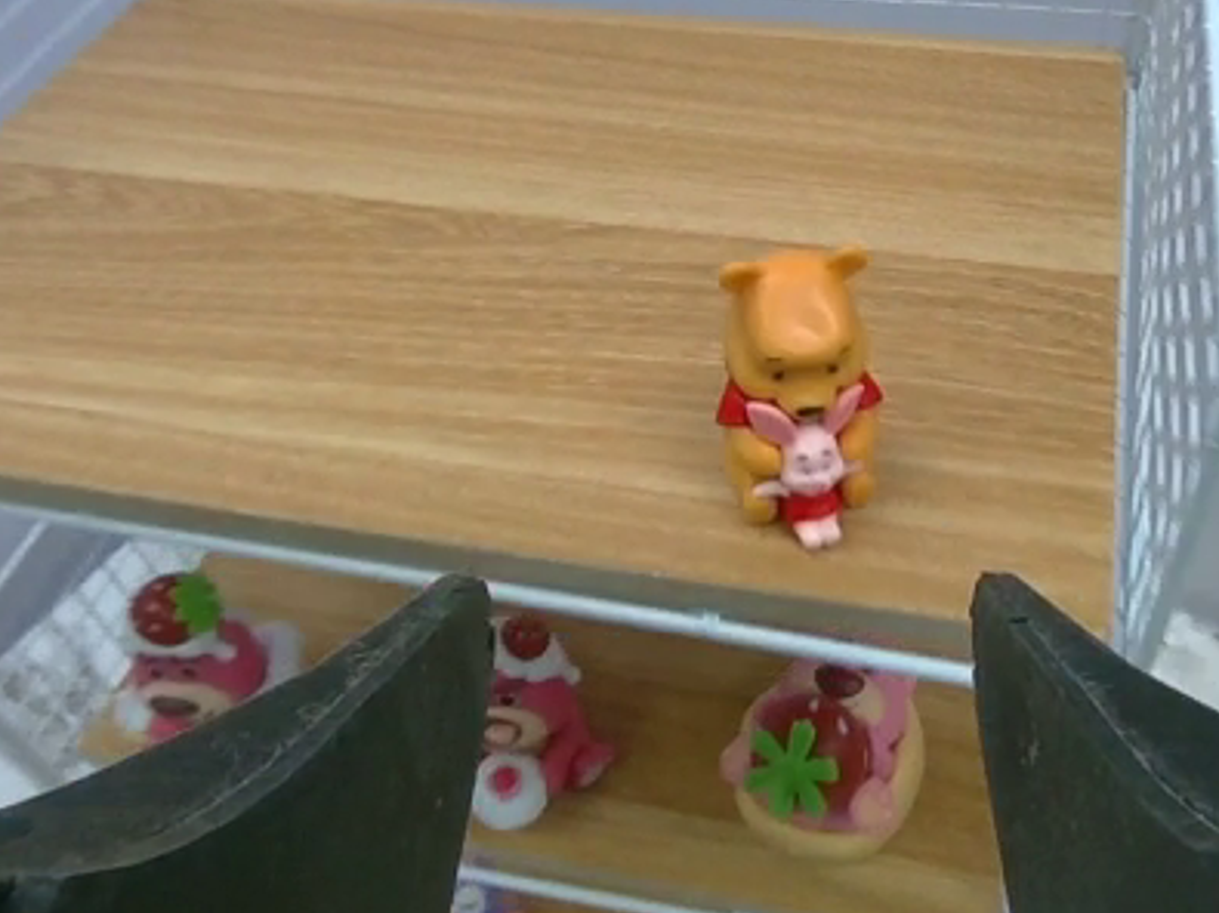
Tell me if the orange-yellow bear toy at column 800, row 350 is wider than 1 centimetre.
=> yep
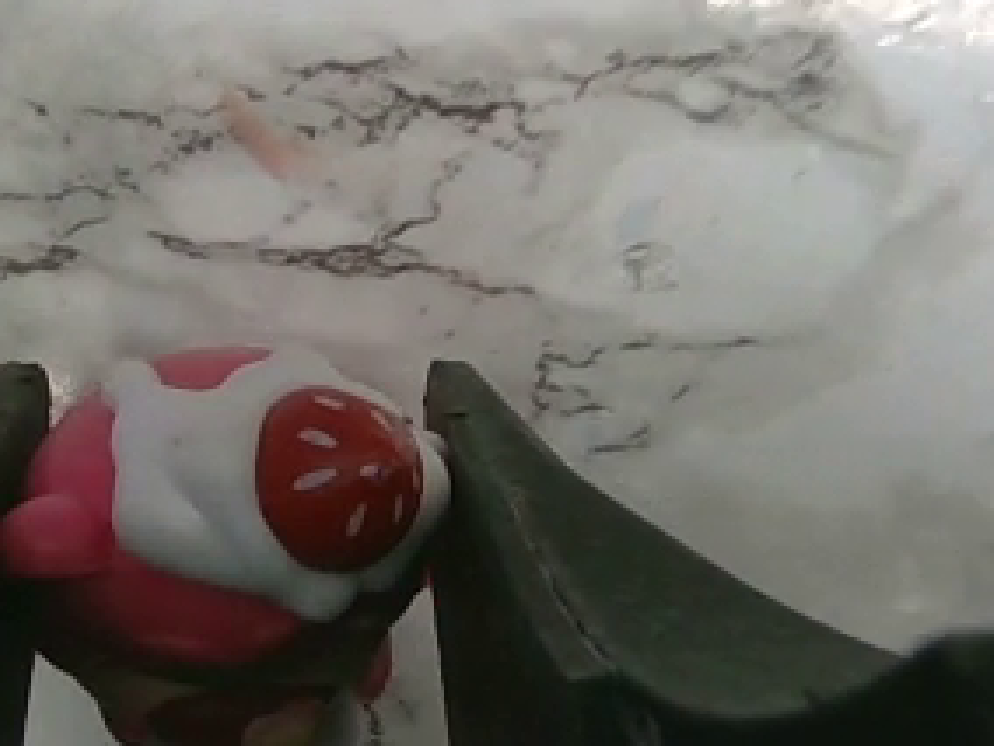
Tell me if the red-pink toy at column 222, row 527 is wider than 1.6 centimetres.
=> yep
